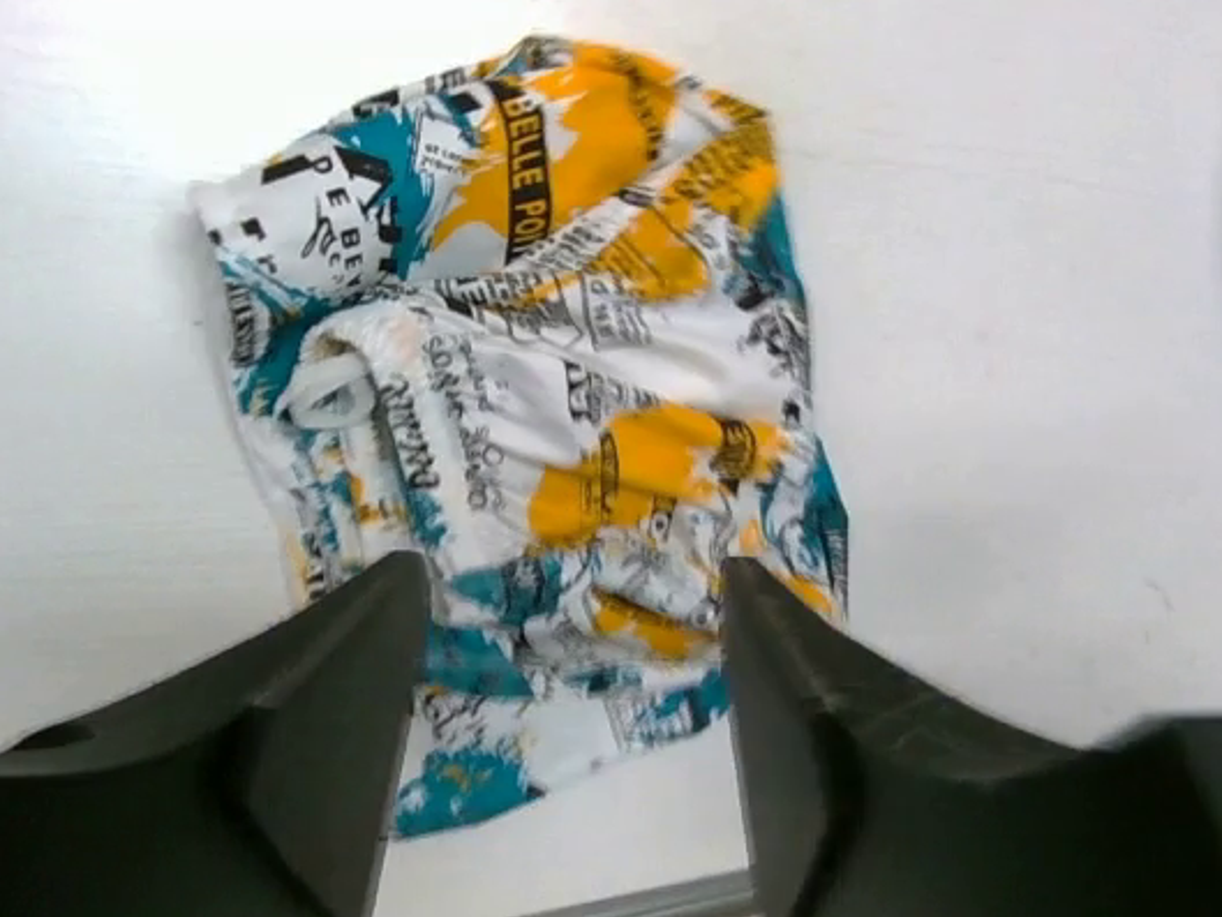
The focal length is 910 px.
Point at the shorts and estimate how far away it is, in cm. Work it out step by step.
Pixel: (550, 440)
Endpoints: (279, 516), (806, 310)
Size in the image = sqrt((806 - 279)^2 + (516 - 310)^2) = 566 px
True size: about 24.4 cm
Depth = focal length * true size / size in the image = 910 * 24.4 / 566 = 39.2 cm
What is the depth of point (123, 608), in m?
0.355
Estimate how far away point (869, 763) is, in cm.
6.6
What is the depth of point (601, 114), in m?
0.355
